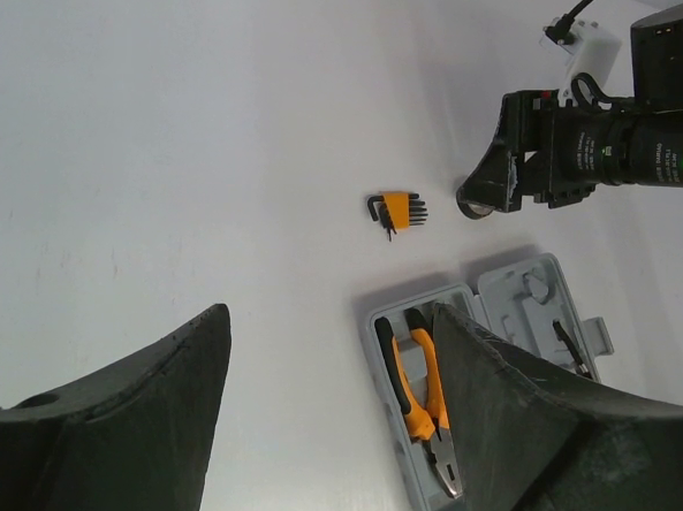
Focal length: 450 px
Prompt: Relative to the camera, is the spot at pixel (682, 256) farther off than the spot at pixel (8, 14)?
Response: yes

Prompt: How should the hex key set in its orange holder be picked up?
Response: Grip it gently by the orange holder so the keys stay in place.

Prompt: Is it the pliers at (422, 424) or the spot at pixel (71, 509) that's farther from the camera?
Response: the pliers at (422, 424)

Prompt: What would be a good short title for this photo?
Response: Robot workspace with hand tools

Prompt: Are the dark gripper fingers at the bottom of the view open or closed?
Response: Open

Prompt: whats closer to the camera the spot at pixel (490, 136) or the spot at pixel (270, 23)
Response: the spot at pixel (270, 23)

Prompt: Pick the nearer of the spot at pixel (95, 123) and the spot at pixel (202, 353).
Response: the spot at pixel (202, 353)

